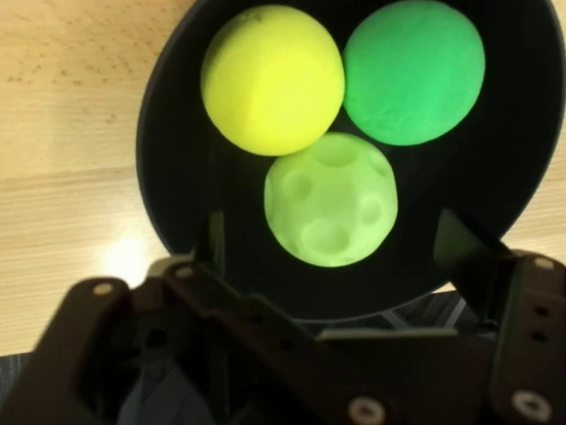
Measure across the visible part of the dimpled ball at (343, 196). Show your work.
Real size ≈ 6.1 cm
Endpoints: (272, 233), (392, 172)
Size in pixels = sqrt((392 - 272)^2 + (233 - 172)^2) = 135 px
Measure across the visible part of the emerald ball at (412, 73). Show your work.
Real size ≈ 5.4 cm
Endpoints: (345, 73), (484, 73)
Size in pixels = 484 - 345 = 139 px
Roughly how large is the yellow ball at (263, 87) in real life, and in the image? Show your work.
Real size ≈ 5.8 cm
Endpoints: (216, 128), (329, 33)
Size in pixels = sqrt((329 - 216)^2 + (128 - 33)^2) = 148 px
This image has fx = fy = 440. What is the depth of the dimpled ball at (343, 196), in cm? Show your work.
Depth = focal length * real size / size in pixels = 440 * 6.1 / 135 = 19.9 cm
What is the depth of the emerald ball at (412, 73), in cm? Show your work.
Depth = focal length * real size / size in pixels = 440 * 5.4 / 139 = 17.1 cm
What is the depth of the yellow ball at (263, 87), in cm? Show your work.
Depth = focal length * real size / size in pixels = 440 * 5.8 / 148 = 17.2 cm
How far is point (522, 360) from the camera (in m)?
0.077
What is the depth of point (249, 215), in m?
0.240
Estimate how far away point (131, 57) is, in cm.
20.7
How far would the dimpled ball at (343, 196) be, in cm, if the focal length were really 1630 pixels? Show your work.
Depth = focal length * real size / size in pixels = 1630 * 6.1 / 135 = 73.7 cm
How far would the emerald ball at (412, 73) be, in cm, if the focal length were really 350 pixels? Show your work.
Depth = focal length * real size / size in pixels = 350 * 5.4 / 139 = 13.6 cm
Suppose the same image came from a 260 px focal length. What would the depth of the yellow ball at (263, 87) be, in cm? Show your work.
Depth = focal length * real size / size in pixels = 260 * 5.8 / 148 = 10.2 cm
